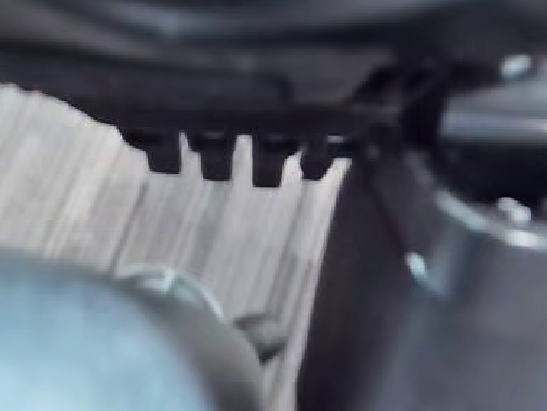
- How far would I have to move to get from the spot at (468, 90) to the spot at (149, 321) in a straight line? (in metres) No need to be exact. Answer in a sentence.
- It comes to 0.07 m.
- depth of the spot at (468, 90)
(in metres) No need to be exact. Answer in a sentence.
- It's roughly 0.05 m from the lens.
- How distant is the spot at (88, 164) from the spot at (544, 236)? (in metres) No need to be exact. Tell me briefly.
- 0.69 m or so.
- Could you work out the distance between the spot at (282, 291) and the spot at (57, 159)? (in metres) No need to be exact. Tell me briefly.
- ~0.41 m
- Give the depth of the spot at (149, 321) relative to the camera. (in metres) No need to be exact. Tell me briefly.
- Around 0.09 m.
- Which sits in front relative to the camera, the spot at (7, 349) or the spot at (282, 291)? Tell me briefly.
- The spot at (7, 349).
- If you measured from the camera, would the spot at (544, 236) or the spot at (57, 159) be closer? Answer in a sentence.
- It's the spot at (544, 236).
